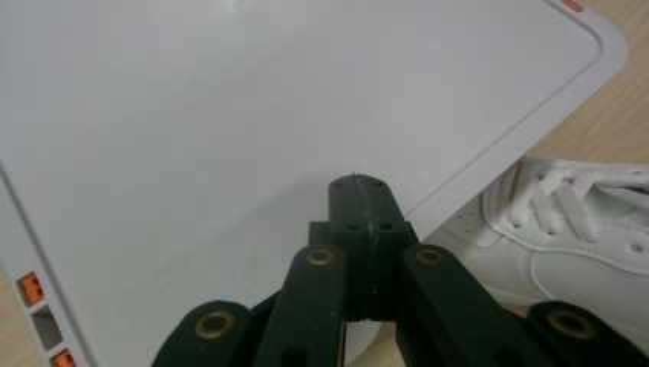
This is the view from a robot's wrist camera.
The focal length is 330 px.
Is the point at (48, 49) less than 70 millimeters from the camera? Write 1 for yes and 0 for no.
0
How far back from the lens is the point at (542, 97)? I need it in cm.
approx. 13.7 centimeters
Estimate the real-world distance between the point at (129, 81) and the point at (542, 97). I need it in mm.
approx. 176 millimeters
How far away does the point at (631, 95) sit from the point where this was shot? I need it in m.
approx. 0.348 meters
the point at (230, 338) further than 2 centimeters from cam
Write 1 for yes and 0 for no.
1
